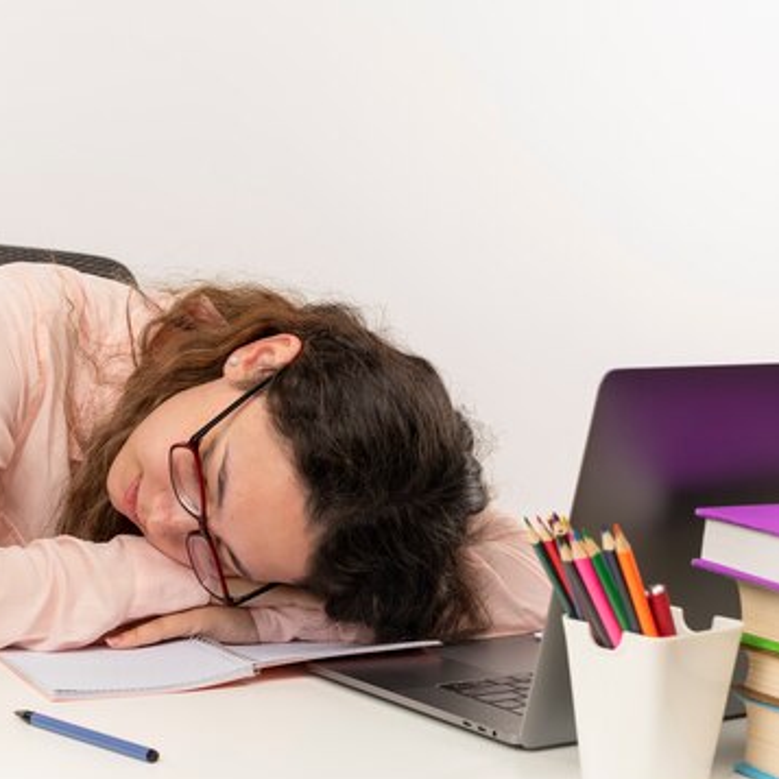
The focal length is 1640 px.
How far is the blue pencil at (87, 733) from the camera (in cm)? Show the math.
Opposite edges: (15, 712), (159, 758)
Real span across the line of sight ≈ 10.6 cm
Span in the image = sqrt((159 - 15)^2 + (758 - 712)^2) = 151 px
Distance = focal length * real span / span in the image = 1640 * 10.6 / 151 = 115.1 cm
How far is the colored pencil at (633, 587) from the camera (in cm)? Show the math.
Opposite edges: (609, 530), (657, 636)
Real span across the line of sight ≈ 7.4 cm
Span in the image = sqrt((657 - 609)^2 + (636 - 530)^2) = 116 px
Distance = focal length * real span / span in the image = 1640 * 7.4 / 116 = 104.6 cm
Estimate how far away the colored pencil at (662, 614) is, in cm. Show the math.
Opposite edges: (656, 584), (668, 637)
Real span across the line of sight ≈ 3.4 cm
Span in the image = sqrt((668 - 656)^2 + (637 - 584)^2) = 54 px
Distance = focal length * real span / span in the image = 1640 * 3.4 / 54 = 103.3 cm
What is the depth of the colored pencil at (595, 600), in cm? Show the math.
Opposite edges: (573, 540), (617, 645)
Real span across the line of sight ≈ 7.3 cm
Span in the image = sqrt((617 - 573)^2 + (645 - 540)^2) = 114 px
Distance = focal length * real span / span in the image = 1640 * 7.3 / 114 = 105.0 cm
